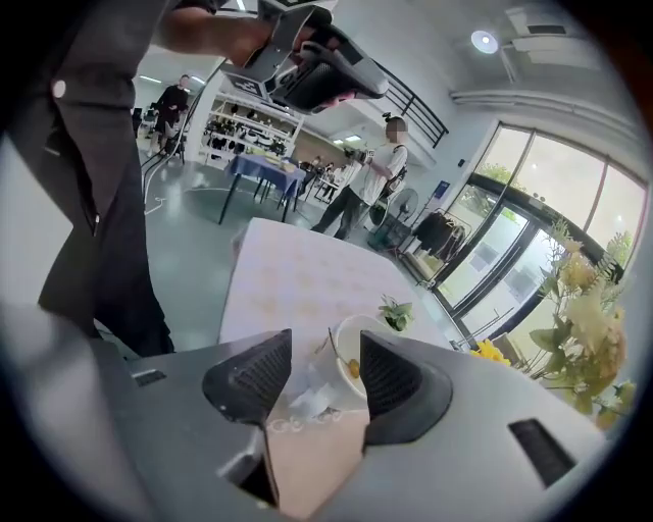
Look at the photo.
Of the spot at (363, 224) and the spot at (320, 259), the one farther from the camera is the spot at (363, 224).
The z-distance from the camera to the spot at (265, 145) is 8ft.
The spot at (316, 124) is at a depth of 15ft.
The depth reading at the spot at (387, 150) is 4ft.
